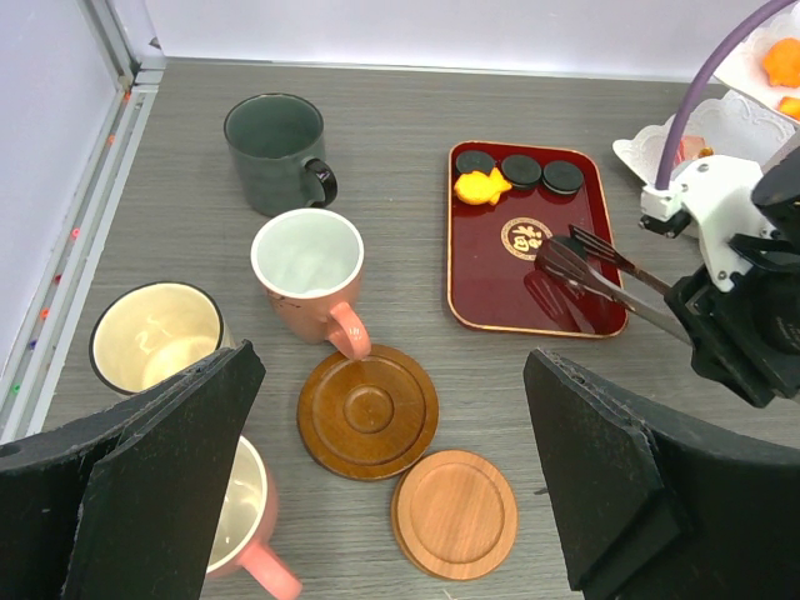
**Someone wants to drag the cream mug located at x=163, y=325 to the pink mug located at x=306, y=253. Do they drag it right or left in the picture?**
right

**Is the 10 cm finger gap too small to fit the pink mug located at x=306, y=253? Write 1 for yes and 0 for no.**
0

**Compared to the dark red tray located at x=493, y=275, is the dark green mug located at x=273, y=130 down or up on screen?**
up

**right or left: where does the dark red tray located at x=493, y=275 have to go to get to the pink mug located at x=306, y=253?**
left

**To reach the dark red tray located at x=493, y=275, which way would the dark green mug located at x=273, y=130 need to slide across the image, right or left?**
right

